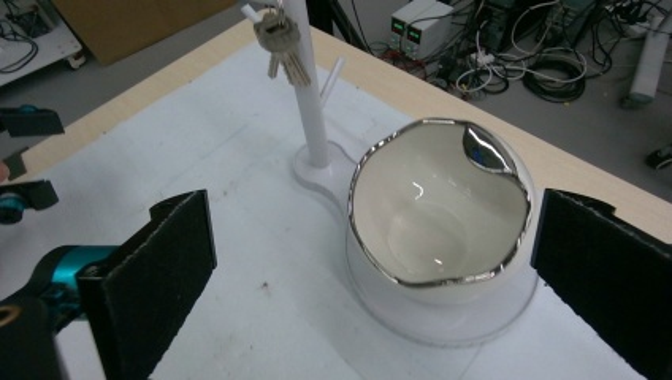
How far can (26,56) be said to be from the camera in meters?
1.600

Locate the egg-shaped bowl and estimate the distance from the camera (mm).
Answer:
[439, 214], 311 mm

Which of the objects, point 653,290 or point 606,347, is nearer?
point 653,290

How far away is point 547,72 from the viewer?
1.360 metres

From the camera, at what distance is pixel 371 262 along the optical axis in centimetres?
24.1

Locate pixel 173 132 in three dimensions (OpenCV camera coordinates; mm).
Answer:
(-201, -71, 426)

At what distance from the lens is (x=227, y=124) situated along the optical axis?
1.395 ft

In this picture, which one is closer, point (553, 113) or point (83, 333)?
point (83, 333)

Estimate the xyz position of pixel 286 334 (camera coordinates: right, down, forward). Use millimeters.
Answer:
(-41, 121, 285)

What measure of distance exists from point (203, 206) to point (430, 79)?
4.622 feet

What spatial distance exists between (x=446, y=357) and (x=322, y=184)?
186mm

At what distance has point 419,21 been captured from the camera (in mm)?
1345

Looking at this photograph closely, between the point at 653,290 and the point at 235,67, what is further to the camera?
the point at 235,67

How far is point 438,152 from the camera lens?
0.278 m

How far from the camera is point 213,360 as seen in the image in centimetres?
27.9

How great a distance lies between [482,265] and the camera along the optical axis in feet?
0.768

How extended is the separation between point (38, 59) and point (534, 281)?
83.42 inches

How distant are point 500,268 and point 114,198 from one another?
1.263ft
